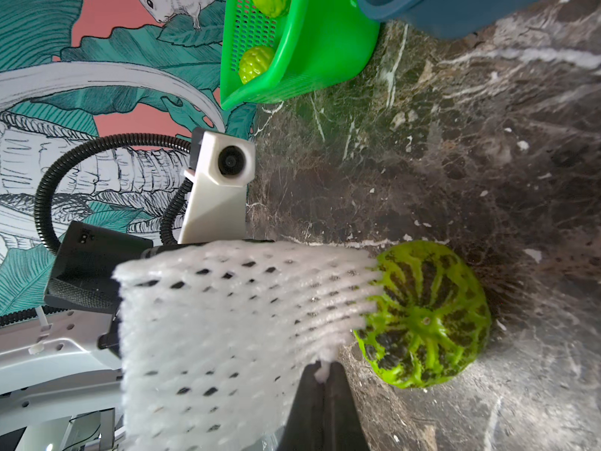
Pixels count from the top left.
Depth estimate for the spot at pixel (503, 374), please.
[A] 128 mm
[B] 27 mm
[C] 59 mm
[A] 128 mm
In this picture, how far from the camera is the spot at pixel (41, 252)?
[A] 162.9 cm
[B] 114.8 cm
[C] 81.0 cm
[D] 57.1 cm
[D] 57.1 cm
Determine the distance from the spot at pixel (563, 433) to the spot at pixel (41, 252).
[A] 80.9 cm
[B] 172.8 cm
[A] 80.9 cm
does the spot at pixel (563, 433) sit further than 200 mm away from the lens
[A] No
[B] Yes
[A] No
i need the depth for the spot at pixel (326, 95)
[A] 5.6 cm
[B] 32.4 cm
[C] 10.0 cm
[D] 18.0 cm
[B] 32.4 cm
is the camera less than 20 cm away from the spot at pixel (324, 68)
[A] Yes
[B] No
[B] No
